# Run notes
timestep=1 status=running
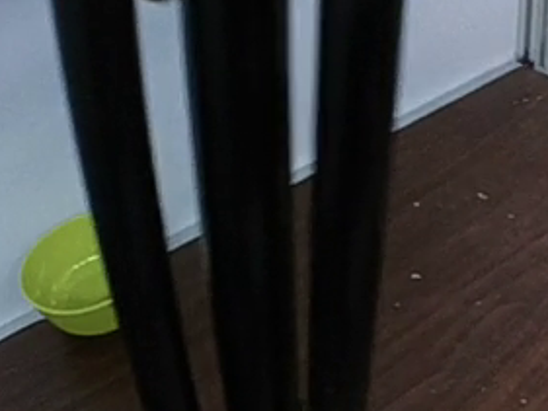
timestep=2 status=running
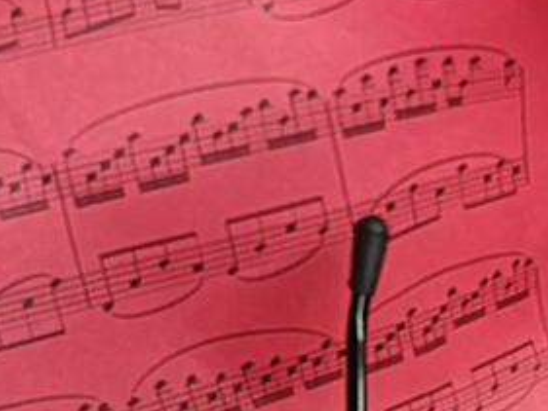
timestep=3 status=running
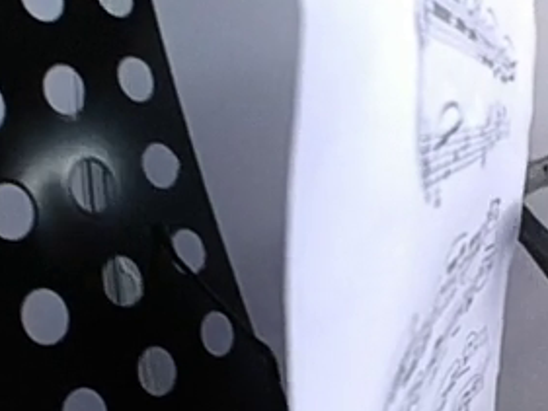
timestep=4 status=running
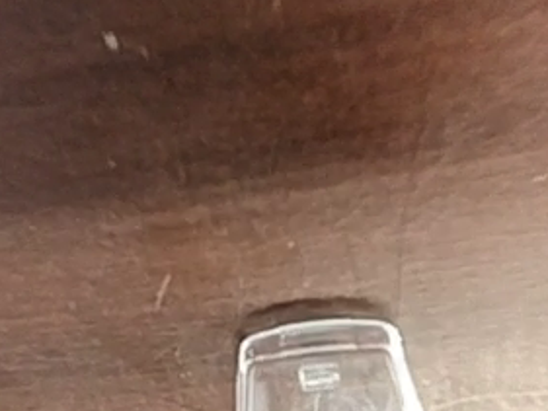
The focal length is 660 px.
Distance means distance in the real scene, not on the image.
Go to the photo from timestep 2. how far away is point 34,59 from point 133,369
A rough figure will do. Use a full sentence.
The estimated distance from point 34,59 to point 133,369 is 6 cm.
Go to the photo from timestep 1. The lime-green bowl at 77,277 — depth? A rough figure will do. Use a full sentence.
The camera is separated from the lime-green bowl at 77,277 by 53 cm.
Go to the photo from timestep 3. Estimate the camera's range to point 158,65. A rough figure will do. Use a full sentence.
The distance between the lens and point 158,65 is 31 cm.
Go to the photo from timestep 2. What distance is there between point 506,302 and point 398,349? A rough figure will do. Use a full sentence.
The actual distance between point 506,302 and point 398,349 is close to 3 cm.
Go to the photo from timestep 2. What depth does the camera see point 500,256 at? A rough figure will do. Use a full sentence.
Relative to the camera, point 500,256 sits at a depth of 14 cm.
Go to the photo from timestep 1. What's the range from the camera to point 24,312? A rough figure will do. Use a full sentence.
The photo places point 24,312 at a depth of 53 cm.
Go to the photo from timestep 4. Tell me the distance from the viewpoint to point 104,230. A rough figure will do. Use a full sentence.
Point 104,230 appears at a camera distance of 15 cm.
